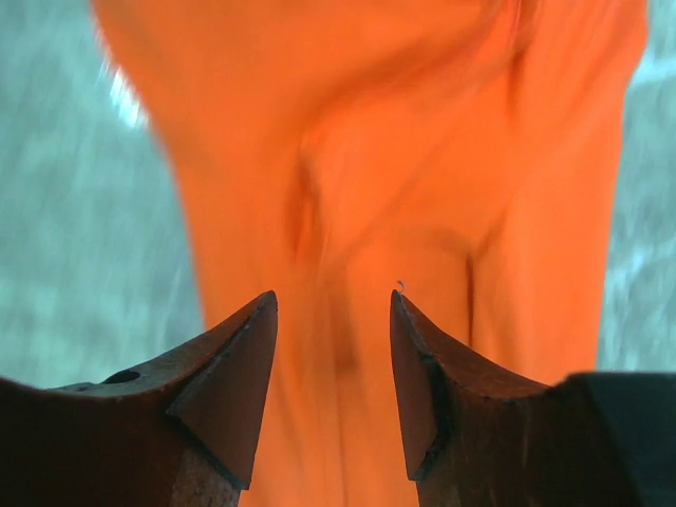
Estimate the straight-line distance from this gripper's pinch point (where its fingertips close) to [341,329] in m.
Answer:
0.091

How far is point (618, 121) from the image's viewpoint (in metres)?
0.225

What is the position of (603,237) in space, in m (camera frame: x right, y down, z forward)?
(0.154, -0.009, 0.246)

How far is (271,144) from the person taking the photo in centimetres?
19.7

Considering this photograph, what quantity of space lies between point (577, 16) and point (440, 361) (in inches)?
7.93

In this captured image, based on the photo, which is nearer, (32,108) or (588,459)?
(588,459)

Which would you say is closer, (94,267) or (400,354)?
(400,354)

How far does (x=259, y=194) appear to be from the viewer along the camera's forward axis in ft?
0.686

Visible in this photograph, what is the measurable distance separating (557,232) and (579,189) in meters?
0.027

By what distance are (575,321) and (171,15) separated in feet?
0.905

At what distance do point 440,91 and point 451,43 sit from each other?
2.1cm

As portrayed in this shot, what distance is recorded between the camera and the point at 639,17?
0.204 metres

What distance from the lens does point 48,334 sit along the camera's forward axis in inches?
8.48

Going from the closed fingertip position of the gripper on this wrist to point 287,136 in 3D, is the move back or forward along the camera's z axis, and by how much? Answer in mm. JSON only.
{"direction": "forward", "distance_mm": 46}

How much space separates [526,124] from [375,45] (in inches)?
3.43

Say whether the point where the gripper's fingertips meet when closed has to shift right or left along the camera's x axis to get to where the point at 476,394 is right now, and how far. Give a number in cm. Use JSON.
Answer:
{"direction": "right", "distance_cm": 2.4}

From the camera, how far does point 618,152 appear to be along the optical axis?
23.2 cm

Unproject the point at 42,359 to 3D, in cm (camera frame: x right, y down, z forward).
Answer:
(-16.1, 5.7, 21.8)

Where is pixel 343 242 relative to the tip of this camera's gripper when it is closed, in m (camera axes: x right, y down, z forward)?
(0.004, -0.023, 0.073)

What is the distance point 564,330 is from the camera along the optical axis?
10.21 inches

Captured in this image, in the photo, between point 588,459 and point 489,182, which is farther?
point 489,182

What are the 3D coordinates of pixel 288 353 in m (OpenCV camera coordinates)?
(-0.032, 0.057, 0.234)

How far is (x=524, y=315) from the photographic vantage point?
0.247 metres

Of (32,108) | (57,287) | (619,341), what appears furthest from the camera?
(619,341)

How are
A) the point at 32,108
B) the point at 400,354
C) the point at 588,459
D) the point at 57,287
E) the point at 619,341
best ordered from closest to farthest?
the point at 588,459
the point at 400,354
the point at 32,108
the point at 57,287
the point at 619,341

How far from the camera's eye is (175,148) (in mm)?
201

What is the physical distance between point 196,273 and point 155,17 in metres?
0.120
